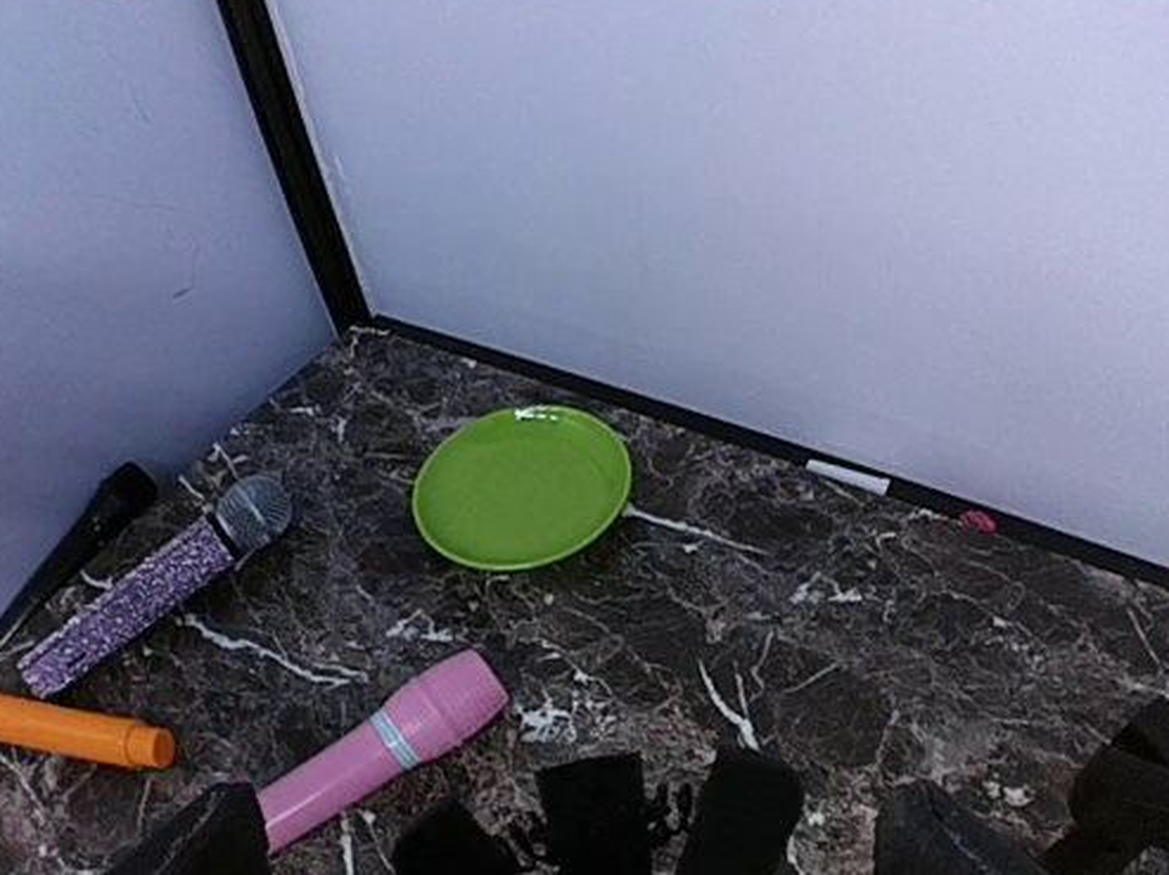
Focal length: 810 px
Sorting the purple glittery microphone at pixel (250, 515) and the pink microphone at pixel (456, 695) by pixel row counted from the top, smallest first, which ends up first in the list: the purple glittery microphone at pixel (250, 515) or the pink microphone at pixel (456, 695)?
the purple glittery microphone

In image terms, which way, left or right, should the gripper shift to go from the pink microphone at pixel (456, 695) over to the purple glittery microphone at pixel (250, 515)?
left

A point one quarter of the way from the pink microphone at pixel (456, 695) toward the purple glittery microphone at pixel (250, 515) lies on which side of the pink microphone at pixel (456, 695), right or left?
left

